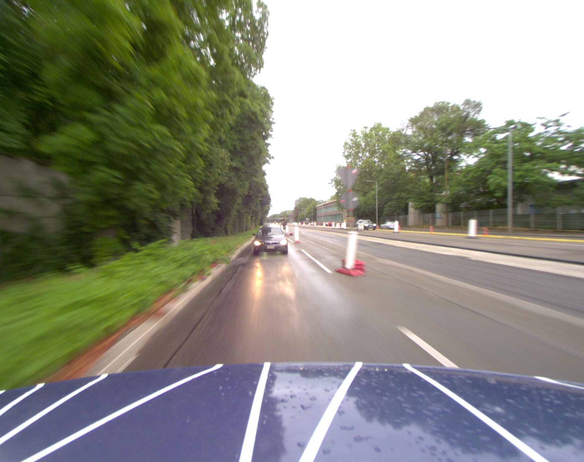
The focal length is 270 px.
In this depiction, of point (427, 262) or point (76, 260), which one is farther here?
point (427, 262)

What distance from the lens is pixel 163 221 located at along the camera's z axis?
43.5ft

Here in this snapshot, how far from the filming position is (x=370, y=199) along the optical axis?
67.0 metres

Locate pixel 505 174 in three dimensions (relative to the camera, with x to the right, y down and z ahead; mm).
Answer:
(22129, -5918, 30626)

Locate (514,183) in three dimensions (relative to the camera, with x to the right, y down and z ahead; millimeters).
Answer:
(26164, -5611, 34889)

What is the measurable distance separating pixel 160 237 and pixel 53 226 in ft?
14.3

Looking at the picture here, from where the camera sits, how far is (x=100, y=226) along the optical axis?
335 inches

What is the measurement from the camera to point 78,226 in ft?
32.0

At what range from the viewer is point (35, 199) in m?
9.24

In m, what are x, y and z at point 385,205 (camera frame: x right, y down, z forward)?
(20.70, -5.79, 63.52)

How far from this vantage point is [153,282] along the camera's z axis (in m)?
5.07

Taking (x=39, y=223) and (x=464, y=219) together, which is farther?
(x=464, y=219)

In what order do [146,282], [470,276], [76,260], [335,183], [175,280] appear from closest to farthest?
[146,282], [175,280], [470,276], [76,260], [335,183]

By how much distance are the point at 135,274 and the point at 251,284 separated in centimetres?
315

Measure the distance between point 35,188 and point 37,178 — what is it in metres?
0.40

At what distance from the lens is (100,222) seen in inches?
337

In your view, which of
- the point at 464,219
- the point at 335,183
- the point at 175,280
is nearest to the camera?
the point at 175,280

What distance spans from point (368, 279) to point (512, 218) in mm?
28162

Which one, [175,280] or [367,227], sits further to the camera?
[367,227]

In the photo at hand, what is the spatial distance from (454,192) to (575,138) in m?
11.7

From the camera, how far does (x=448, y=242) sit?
1744 centimetres

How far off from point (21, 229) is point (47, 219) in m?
0.83

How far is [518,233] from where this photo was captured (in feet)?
96.9
